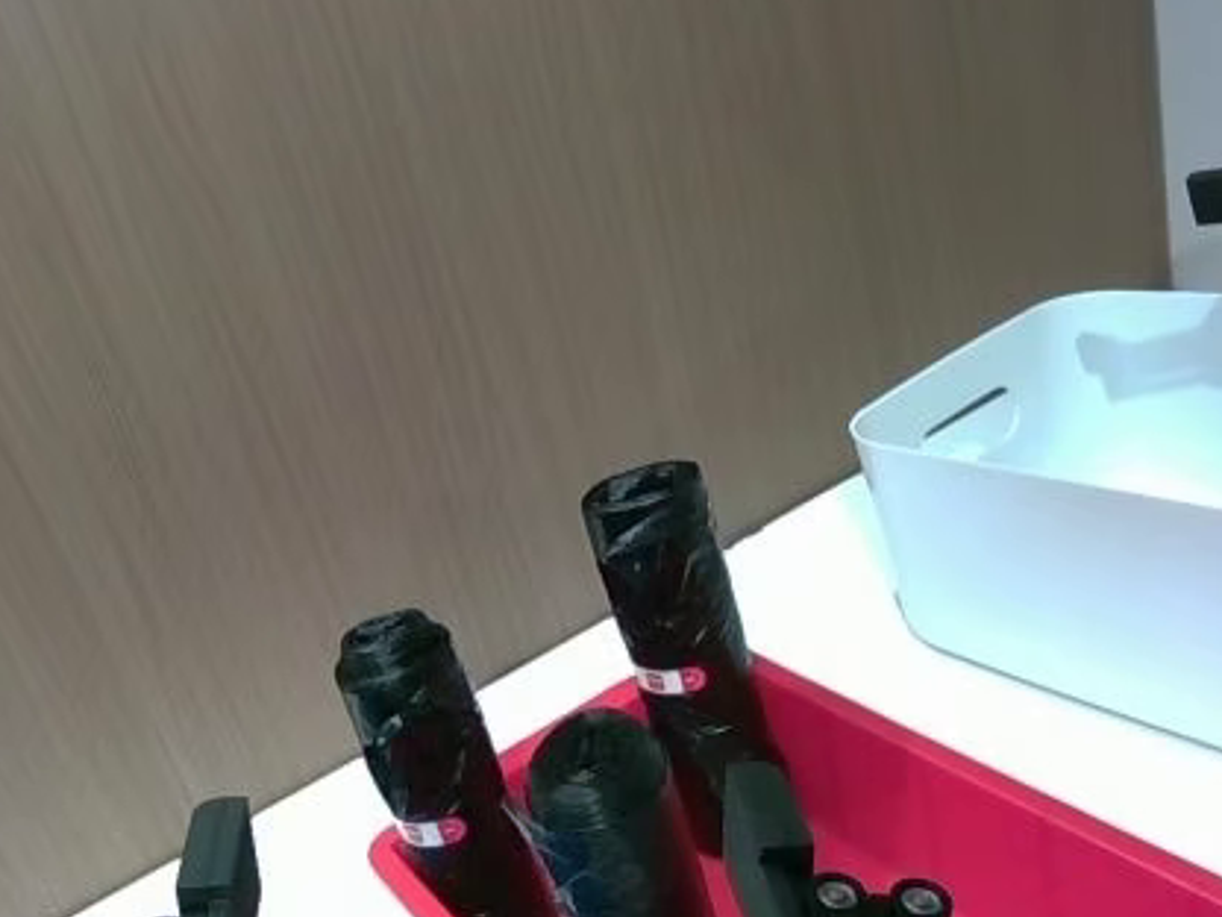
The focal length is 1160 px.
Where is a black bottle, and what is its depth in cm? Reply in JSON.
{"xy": [400, 677], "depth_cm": 38.9}
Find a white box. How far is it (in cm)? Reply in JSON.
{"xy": [1079, 418], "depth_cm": 61.4}
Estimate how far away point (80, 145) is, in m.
0.51
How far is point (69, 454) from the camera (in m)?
0.53
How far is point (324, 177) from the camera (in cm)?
55.8
